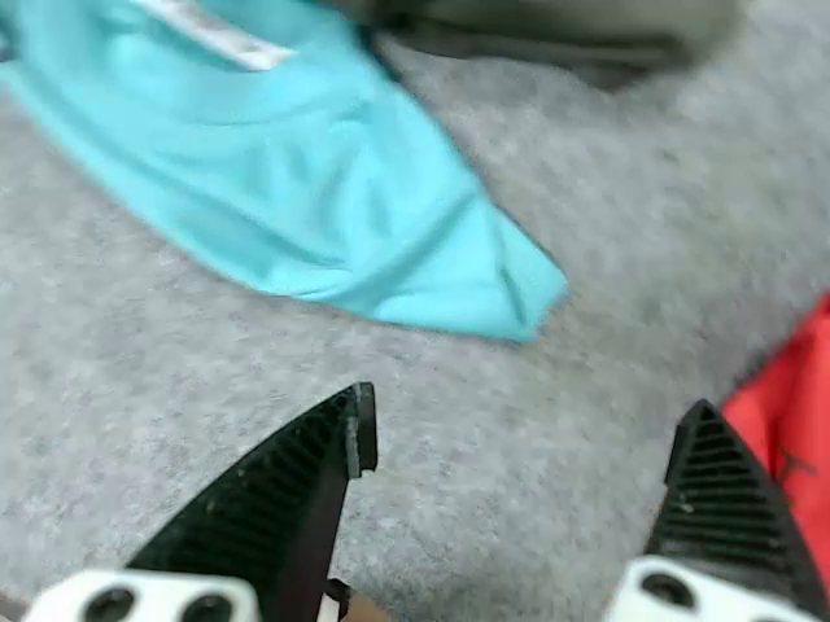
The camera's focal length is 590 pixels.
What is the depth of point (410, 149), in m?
0.196
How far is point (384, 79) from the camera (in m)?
0.198
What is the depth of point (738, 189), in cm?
21.8
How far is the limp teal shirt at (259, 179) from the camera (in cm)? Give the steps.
True size ≈ 8.9 cm
Endpoints: (200, 259), (358, 46)
Size in the image = √((358 - 200)² + (259 - 46)²) = 265 px
Depth = focal length × true size / size in the image = 590 × 8.9 / 265 = 19.8 cm
